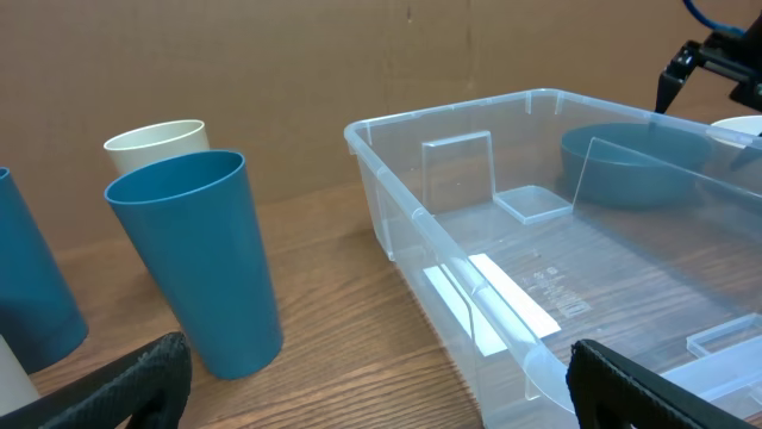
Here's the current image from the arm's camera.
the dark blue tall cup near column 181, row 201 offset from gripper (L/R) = 119 millimeters to the left
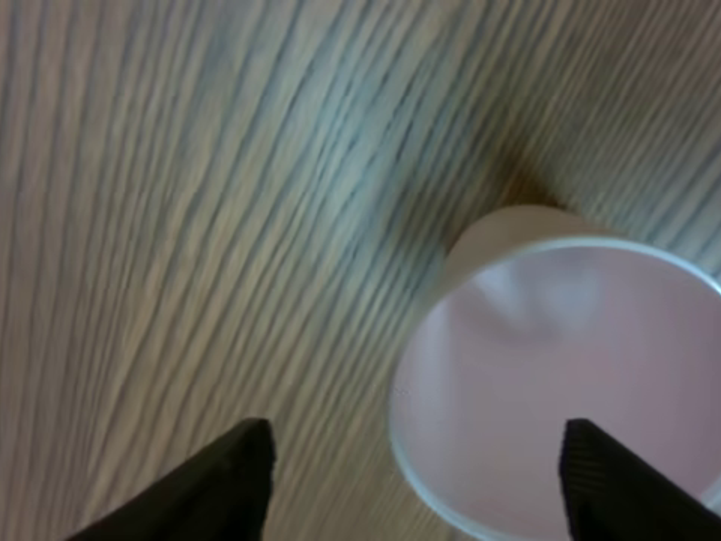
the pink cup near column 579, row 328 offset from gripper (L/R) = 61 millimeters to the right
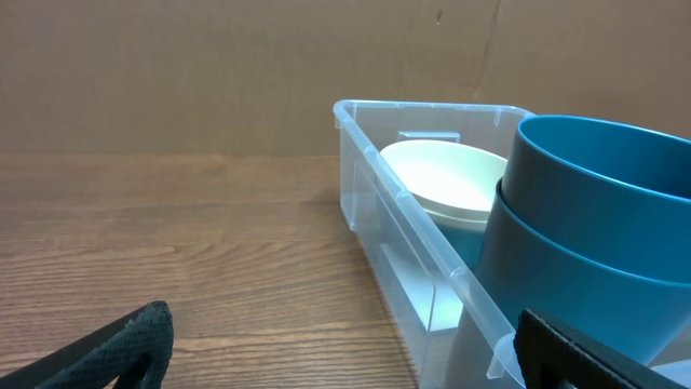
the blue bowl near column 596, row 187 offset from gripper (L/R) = 88 millimeters to the right
